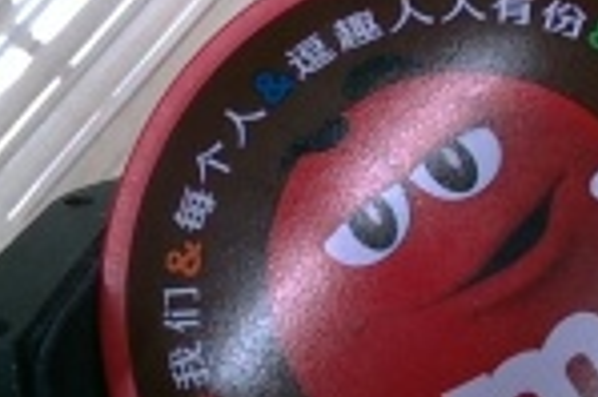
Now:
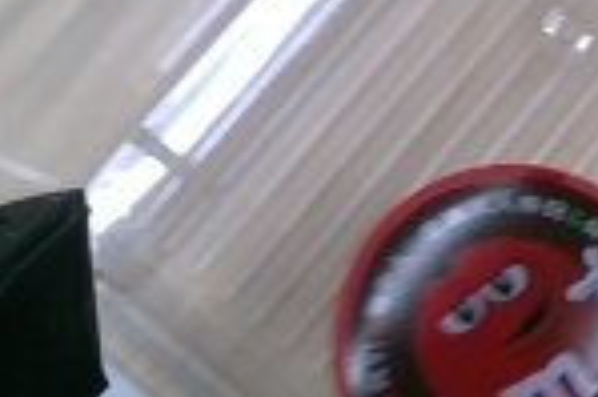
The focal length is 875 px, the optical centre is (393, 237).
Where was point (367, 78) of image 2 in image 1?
out of view
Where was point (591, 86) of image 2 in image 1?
out of view
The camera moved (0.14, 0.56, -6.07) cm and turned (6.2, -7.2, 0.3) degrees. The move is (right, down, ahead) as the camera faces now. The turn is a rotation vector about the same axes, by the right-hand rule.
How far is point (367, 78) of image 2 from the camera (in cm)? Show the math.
Match in image 1: out of view, so can't triangulate
Depth ≈ 24.3 cm
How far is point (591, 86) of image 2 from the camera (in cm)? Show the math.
Match in image 1: out of view, so can't triangulate
Depth ≈ 24.2 cm
